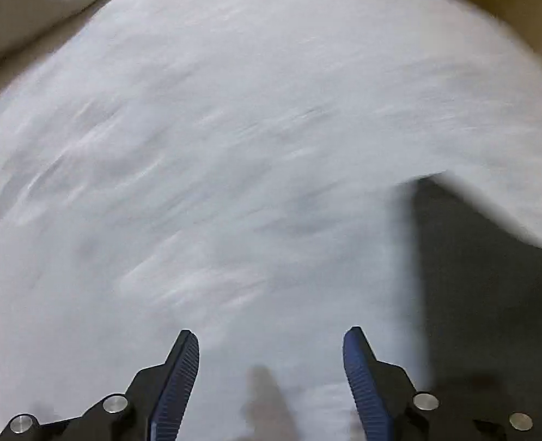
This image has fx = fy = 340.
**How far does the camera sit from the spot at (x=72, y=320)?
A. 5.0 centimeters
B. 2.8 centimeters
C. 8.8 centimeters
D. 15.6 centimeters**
D.

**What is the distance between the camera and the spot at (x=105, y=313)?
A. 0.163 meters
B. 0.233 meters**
A.

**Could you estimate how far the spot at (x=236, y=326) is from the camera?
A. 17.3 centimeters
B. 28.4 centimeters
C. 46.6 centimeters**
A.

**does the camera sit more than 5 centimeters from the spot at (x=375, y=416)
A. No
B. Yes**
B.

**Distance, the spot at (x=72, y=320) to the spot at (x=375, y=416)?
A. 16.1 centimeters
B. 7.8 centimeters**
A.

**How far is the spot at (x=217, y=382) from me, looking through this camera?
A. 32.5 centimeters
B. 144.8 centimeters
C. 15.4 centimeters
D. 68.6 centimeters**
C.

